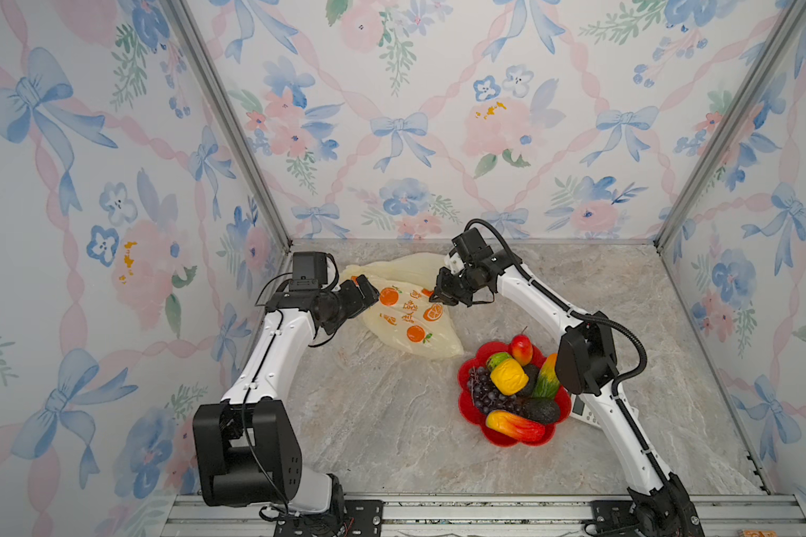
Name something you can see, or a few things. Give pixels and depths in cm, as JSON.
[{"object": "dark avocado", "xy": [544, 409], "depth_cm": 82.9}, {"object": "purple grape bunch", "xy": [485, 393], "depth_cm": 88.3}, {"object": "red yellow mango", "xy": [509, 423], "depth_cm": 81.0}, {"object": "yellow lemon", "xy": [509, 377], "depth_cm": 83.3}]
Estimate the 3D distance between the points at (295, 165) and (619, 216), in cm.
96.7
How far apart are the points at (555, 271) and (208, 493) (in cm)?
98.0
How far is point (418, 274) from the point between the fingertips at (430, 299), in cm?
9.6
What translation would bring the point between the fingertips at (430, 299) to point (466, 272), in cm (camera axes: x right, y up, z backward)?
8.6, 6.4, 12.1
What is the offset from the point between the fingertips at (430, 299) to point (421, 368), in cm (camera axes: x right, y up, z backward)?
-2.2, -16.9, 3.2
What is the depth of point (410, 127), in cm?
100.1
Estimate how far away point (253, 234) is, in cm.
110.3
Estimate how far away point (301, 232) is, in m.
1.264
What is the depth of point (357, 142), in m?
1.029
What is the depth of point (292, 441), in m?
0.465
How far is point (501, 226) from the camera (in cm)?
124.8
